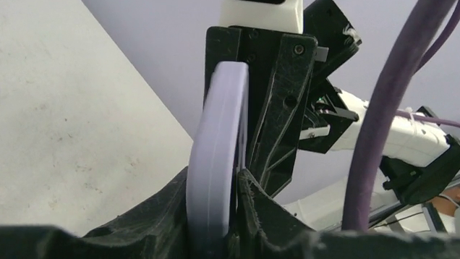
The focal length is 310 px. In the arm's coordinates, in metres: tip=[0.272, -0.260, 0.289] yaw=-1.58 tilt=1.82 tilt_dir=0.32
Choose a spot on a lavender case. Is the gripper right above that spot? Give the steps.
Lavender case: pixel (213, 156)
Where the gripper would land: below the picture
Gap right in the picture ≈ -0.026 m
Gap up in the picture ≈ -0.040 m (as if seen from straight overhead; perspective puts the point's pixel above the landing spot)
Picture right, in the arm's axes = (cos(yaw), sin(yaw)) = (cos(-1.58), sin(-1.58)) = (-0.009, -1.000)
Picture up, in the arm's axes = (-sin(yaw), cos(yaw)) = (1.000, -0.009)
Move = gap right · picture right + gap up · picture up = -0.026 · (-0.009, -1.000) + (-0.040) · (1.000, -0.009) = (-0.040, 0.026) m
Goal = tip + move = (0.272, -0.260) + (-0.040, 0.026) = (0.232, -0.234) m
Length of the move = √((-0.040)² + 0.026²) = 0.048 m
Lined up (within 0.02 m)? 0.048 ≥ 0.02, so no
